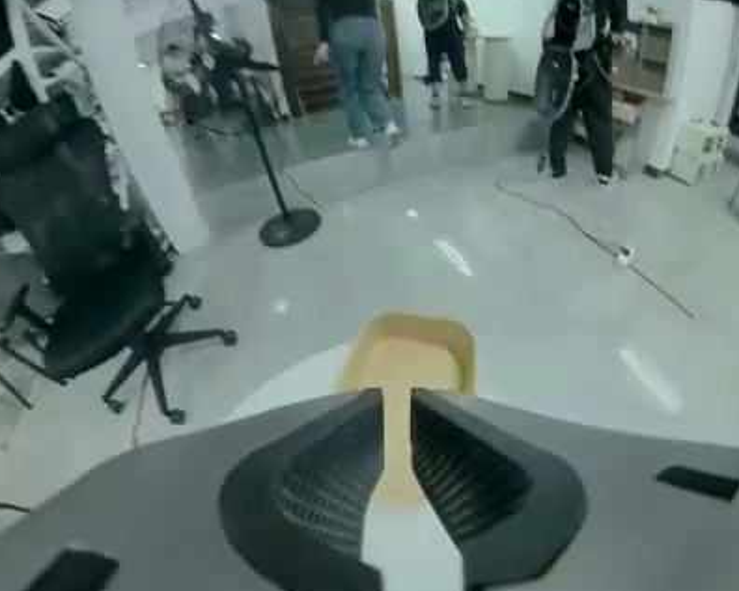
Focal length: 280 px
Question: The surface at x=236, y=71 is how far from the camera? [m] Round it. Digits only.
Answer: 1.07

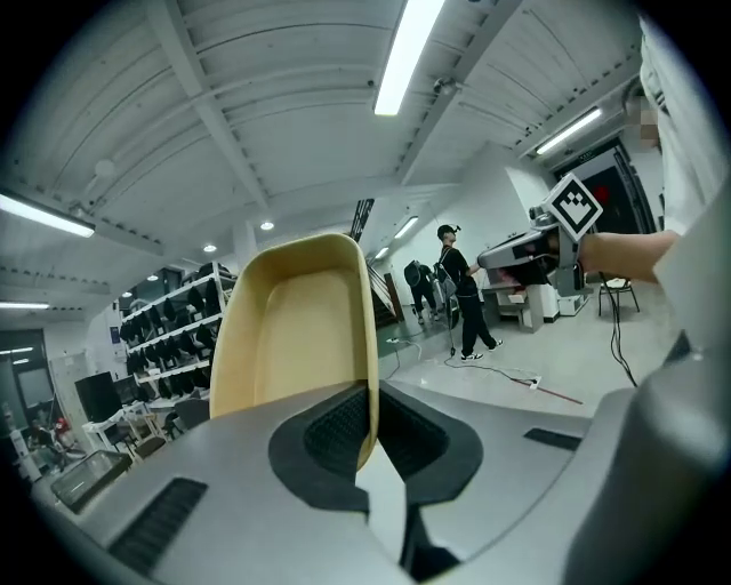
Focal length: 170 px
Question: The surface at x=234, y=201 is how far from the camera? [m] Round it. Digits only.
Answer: 1.91

